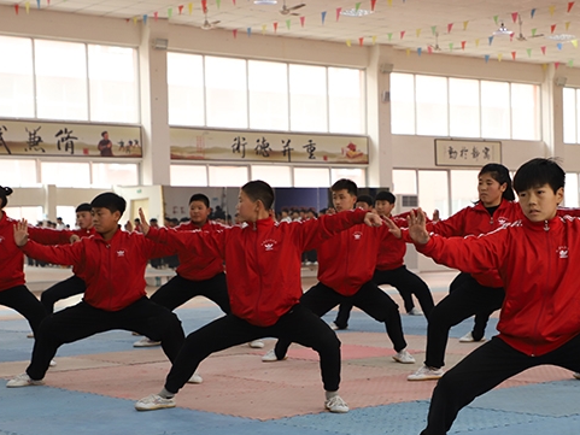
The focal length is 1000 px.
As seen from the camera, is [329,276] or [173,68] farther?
[173,68]

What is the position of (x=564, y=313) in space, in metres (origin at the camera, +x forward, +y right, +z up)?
(4.59, 1.29, -0.45)

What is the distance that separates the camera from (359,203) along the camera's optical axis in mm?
10918

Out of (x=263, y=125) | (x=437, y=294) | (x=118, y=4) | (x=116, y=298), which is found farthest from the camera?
(x=263, y=125)

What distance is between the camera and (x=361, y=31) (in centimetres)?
2283

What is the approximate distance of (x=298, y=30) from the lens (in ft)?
74.0

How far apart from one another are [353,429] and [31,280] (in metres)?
14.5

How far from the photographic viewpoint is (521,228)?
472cm

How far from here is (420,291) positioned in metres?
9.77

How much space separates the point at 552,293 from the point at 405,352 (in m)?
4.00

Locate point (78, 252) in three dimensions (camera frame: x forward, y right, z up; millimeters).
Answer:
(7350, -1524, -255)

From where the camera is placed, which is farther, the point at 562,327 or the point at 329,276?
the point at 329,276

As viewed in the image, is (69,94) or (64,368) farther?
(69,94)

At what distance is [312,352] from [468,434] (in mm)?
4186

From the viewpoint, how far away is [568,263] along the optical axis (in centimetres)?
458

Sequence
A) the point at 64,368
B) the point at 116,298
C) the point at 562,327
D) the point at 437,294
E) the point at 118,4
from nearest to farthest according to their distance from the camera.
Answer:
the point at 562,327 → the point at 116,298 → the point at 64,368 → the point at 437,294 → the point at 118,4

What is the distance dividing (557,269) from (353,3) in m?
15.8

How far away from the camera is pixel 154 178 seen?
2146cm

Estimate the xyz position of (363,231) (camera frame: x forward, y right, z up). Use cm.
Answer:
(831, 62, -12)

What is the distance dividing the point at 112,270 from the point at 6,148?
13273 millimetres

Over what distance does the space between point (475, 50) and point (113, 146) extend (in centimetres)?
976

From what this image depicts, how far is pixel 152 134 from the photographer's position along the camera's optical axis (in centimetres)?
2140

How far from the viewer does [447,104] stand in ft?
87.7
